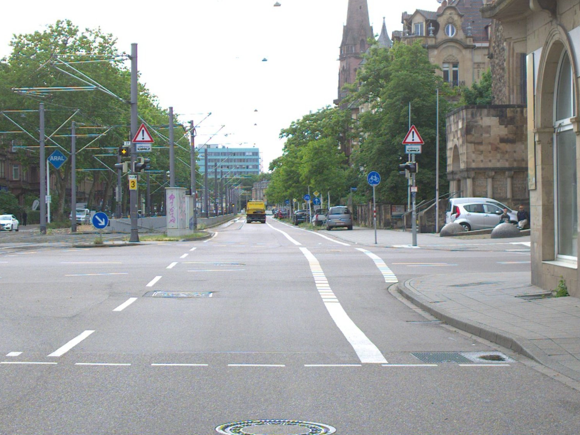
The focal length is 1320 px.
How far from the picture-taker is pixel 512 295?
2082cm

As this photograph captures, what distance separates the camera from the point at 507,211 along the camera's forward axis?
64.1 metres

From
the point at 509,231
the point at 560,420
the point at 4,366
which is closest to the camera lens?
the point at 560,420

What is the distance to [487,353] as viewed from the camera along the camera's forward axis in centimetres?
1358

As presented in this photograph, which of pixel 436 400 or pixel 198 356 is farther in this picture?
pixel 198 356

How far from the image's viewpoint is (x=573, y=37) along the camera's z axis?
64.3 ft

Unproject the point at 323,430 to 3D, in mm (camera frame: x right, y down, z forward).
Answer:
(222, 1392, 8711)

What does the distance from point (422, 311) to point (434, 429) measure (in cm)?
1141

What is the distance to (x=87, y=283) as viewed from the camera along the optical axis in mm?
24936

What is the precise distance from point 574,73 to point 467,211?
43.7m

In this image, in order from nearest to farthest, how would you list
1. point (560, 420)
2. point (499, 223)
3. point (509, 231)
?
point (560, 420)
point (509, 231)
point (499, 223)

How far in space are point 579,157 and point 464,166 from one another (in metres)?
56.5

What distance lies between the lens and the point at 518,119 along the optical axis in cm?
7220

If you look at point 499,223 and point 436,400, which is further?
point 499,223

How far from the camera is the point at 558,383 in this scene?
11.1 metres

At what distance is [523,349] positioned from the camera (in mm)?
13716

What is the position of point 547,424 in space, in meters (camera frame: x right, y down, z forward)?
(1.76, 1.40, 9.04)

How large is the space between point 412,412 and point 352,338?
573 cm

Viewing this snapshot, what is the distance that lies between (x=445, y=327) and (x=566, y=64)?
5.53m

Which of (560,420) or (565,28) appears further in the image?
(565,28)

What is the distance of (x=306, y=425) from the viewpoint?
354 inches

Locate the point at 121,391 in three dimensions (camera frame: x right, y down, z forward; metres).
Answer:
(-1.34, 1.38, 10.53)

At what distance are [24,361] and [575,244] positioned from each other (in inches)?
440
